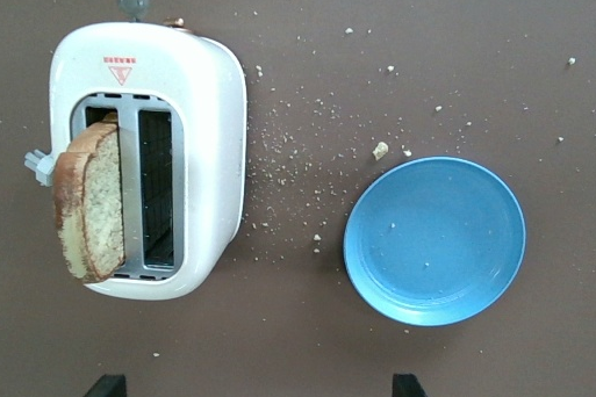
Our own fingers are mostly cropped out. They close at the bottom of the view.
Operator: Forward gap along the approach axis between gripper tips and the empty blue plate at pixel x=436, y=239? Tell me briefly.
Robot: Approximately 34.9 cm.
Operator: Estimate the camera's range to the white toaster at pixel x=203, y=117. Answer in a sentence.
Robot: It's roughly 33.5 cm from the lens.
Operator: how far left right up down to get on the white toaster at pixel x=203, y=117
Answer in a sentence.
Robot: Move 5.4 cm left and 11.9 cm up to align with the white toaster at pixel x=203, y=117.
